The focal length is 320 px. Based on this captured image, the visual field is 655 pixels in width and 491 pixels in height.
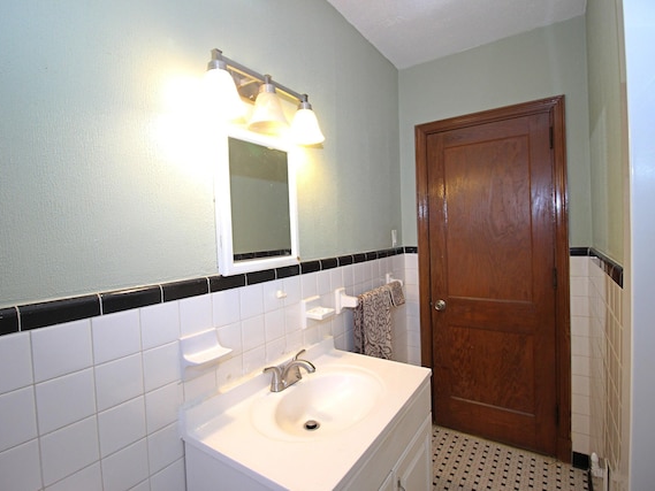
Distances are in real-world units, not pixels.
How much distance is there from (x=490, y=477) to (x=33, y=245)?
225 cm

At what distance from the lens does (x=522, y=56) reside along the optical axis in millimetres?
1882

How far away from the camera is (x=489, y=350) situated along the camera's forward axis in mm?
2042

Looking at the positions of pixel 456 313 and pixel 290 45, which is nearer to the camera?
pixel 290 45

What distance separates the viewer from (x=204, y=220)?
1.01 meters

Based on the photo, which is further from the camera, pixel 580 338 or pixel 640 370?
pixel 580 338

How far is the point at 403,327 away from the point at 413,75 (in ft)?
5.71

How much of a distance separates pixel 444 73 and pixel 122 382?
2346 millimetres

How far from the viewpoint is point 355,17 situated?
1.69 m

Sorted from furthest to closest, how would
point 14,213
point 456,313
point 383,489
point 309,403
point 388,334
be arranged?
1. point 456,313
2. point 388,334
3. point 309,403
4. point 383,489
5. point 14,213

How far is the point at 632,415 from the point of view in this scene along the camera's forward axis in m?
0.75

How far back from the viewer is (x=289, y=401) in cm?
115

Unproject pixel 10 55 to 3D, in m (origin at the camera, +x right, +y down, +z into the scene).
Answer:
(-0.65, -0.39, 0.65)

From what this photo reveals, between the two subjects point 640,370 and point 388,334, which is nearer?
point 640,370

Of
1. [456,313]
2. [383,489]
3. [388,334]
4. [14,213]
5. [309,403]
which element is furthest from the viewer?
[456,313]

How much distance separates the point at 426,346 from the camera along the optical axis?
220cm

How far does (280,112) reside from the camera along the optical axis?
43.7 inches

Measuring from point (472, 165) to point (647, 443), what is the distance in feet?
5.34

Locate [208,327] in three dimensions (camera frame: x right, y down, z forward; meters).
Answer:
(-0.37, 0.26, 1.00)

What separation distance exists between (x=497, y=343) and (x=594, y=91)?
1.43 m

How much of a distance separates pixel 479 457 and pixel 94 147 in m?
2.39

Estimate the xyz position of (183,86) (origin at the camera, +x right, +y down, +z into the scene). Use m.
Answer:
(-0.43, -0.48, 0.95)

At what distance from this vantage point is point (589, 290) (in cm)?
170
